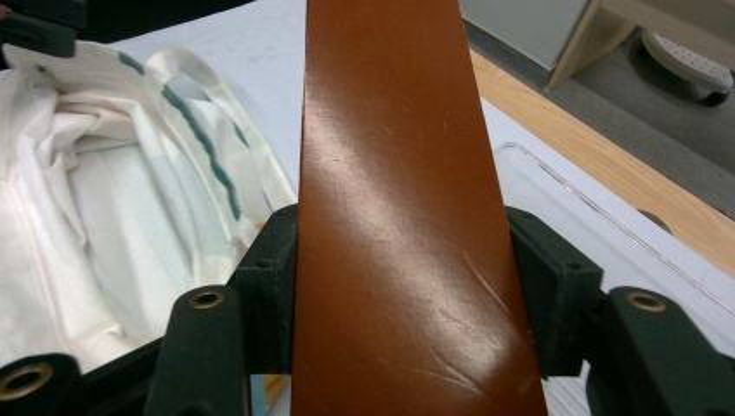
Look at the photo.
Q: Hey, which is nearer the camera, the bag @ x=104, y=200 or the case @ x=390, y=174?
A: The case is closest.
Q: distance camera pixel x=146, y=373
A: It's roughly 0.063 metres from the lens.
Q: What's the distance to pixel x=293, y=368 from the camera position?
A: Its depth is about 0.073 metres.
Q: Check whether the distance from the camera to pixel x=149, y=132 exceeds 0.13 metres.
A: Yes
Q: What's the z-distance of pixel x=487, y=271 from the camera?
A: It's roughly 0.083 metres from the lens.
